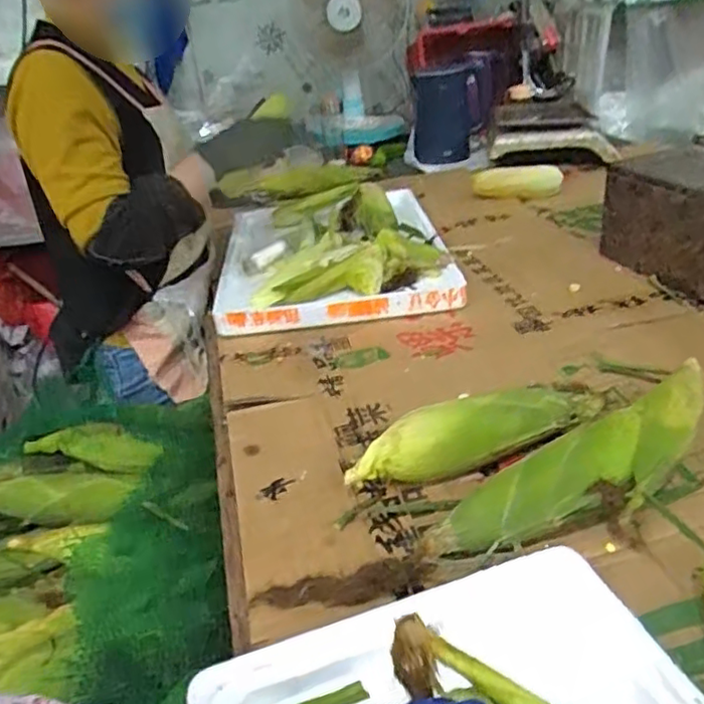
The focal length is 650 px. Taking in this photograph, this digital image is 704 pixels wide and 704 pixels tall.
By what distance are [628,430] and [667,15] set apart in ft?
6.135

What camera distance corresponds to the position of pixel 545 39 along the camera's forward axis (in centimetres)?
202.3

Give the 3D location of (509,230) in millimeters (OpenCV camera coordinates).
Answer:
(302, -233, 1238)

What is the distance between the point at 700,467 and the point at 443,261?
1.678ft

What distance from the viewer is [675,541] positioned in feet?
1.897

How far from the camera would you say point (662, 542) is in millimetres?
579

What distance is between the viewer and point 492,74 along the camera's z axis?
201.8 cm

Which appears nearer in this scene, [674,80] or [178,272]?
[178,272]

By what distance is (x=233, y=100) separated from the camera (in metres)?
2.184

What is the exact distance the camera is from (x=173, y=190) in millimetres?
889

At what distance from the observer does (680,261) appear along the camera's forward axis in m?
0.945

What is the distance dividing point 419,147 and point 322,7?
60.6cm

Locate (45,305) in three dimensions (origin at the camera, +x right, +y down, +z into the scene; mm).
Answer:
(-808, -124, 1685)

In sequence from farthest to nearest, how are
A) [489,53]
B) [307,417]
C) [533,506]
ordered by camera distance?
[489,53], [307,417], [533,506]

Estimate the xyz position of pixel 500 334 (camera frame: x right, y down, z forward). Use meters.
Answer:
(0.209, -0.025, 0.915)

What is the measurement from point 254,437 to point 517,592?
367 millimetres

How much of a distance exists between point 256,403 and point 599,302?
520mm

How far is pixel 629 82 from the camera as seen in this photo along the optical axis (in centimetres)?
213.6

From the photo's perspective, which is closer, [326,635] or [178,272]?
[326,635]

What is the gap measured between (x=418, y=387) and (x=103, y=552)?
0.418m

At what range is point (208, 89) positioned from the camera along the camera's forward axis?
6.838 feet

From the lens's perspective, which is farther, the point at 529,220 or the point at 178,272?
the point at 529,220

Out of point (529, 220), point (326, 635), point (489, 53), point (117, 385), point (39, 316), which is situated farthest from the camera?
point (489, 53)
